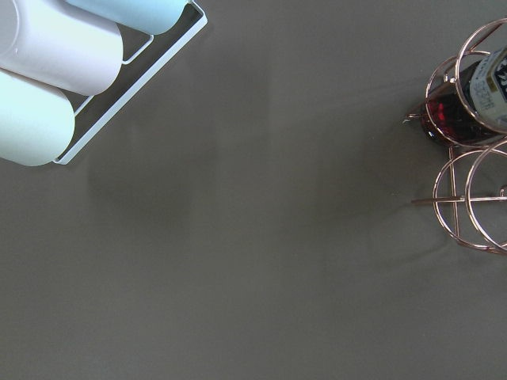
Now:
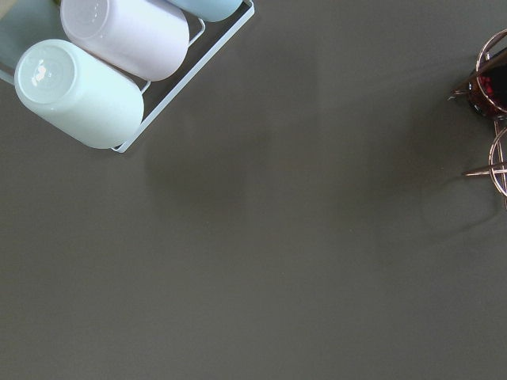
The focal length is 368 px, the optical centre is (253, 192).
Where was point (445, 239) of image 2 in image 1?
[392, 268]
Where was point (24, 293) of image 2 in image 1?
out of view
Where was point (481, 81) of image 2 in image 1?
[430, 108]
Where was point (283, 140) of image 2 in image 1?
[231, 158]
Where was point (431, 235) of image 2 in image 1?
[378, 263]
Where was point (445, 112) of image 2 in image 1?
[399, 135]
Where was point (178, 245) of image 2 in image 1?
[119, 263]
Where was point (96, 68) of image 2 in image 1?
[10, 87]
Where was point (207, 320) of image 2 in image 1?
[145, 341]
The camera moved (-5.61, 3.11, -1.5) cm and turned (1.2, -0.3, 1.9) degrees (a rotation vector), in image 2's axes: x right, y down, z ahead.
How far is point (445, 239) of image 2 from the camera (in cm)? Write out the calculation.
Same point in image 1: (392, 268)
Lens distortion: small
Without the rotation = (392, 268) rotated by (-1.2, 0.3, -1.9) degrees = (397, 272)
Disparity in x = 397 - 445 = -48 px
Pixels from centre = 397 - 253 = 144 px
Depth = (focal length * move right - pixels from centre * move ahead) / disparity = (368 * (-5.61) - 144 * (-1.5)) / (-48) = (-2064.48 - (-216)) / (-48) = -1848.48 / (-48) = 38.5 cm
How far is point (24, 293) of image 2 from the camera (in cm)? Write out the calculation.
Same point in image 1: out of view, so can't triangulate
Depth ~ 42.4 cm
